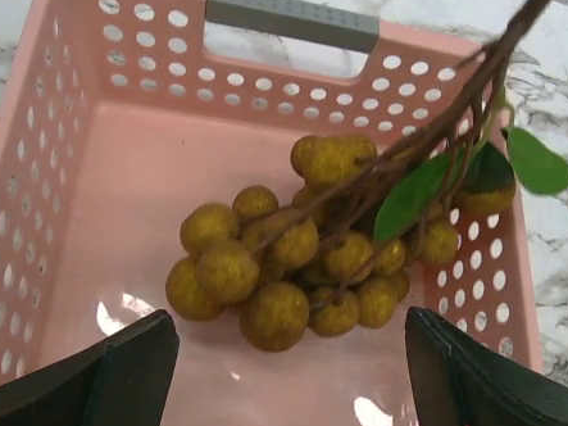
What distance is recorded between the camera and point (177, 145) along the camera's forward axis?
286mm

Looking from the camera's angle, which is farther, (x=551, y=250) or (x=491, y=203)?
(x=551, y=250)

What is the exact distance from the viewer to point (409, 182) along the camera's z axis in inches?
7.15

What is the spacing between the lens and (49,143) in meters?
0.23

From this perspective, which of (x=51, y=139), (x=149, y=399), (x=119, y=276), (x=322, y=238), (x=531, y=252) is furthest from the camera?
(x=531, y=252)

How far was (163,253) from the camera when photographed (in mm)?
259

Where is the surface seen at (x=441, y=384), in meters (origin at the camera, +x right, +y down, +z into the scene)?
(0.035, 0.038, 0.107)

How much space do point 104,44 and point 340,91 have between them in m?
0.12

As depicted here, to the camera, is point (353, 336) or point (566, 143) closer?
point (353, 336)

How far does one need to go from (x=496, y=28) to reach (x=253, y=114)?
0.22 meters

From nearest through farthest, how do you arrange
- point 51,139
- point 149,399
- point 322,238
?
point 149,399, point 322,238, point 51,139

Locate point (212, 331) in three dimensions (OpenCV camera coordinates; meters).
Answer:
(-0.035, 0.059, 0.248)

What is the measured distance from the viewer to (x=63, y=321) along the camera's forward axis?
0.24 meters

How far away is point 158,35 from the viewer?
0.808 ft

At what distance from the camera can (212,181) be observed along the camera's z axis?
282 millimetres

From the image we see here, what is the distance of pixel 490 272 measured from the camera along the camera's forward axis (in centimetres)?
21.8

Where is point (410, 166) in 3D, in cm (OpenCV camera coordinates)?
(4.7, -1.7, 18.4)

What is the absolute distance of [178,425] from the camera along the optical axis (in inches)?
8.96

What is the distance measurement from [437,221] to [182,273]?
109 mm

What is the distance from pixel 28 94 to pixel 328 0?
0.745 ft

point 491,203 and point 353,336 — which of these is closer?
point 491,203

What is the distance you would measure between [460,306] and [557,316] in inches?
3.81

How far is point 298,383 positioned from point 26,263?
134 millimetres
